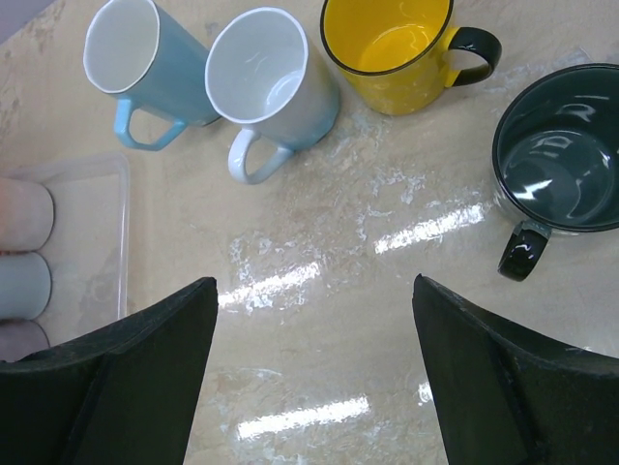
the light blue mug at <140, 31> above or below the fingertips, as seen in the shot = Above.
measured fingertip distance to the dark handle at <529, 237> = 13.9 centimetres.
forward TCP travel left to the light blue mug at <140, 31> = 25.3 centimetres.
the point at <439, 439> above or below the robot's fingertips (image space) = Below.
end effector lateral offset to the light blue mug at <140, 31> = 14.7 centimetres left.
